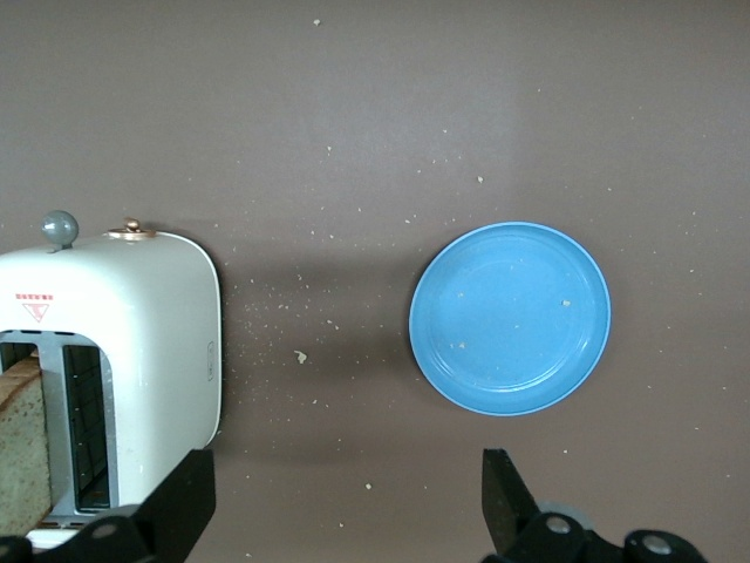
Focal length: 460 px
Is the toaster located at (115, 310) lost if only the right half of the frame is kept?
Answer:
Yes.
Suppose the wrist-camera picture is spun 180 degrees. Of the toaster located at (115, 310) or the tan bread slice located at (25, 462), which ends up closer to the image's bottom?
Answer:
The toaster.
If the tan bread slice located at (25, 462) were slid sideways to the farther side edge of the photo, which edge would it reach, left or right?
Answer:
Right.
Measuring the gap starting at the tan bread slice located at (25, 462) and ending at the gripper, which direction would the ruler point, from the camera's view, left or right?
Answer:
Right.
